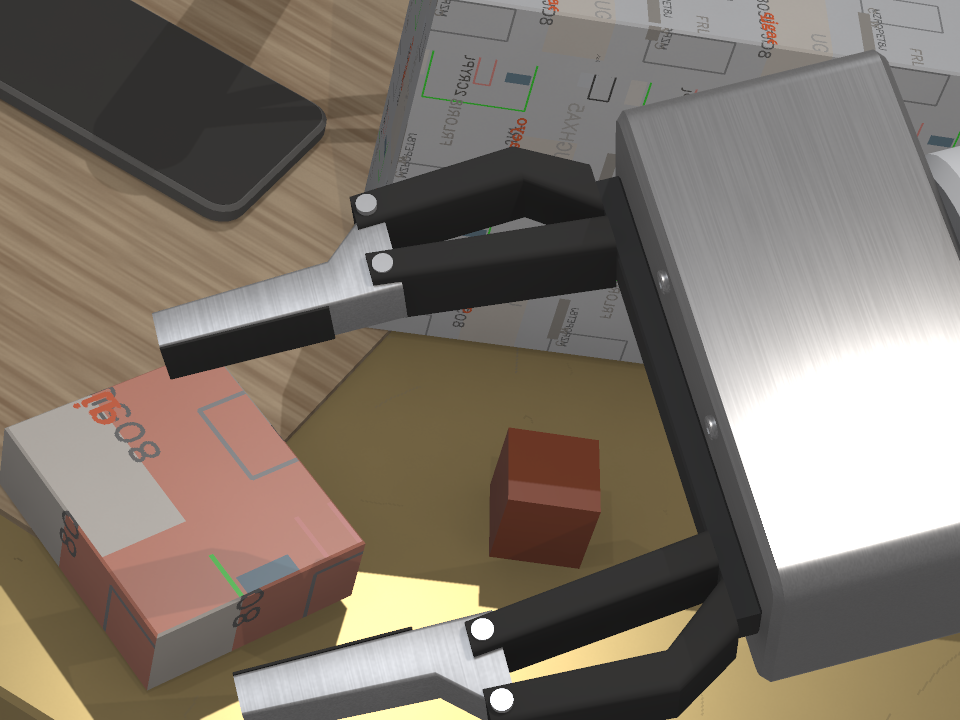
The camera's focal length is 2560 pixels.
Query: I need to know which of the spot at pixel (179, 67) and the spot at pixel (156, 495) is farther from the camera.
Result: The spot at pixel (179, 67)
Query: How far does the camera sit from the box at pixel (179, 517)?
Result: 78.5 cm
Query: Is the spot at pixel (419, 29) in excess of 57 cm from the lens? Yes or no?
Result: Yes
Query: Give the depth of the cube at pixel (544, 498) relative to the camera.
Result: 82.2 cm
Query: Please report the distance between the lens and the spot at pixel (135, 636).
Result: 76.8 cm
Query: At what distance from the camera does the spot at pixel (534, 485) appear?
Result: 82.5 cm
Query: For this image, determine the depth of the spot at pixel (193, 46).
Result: 96.0 cm
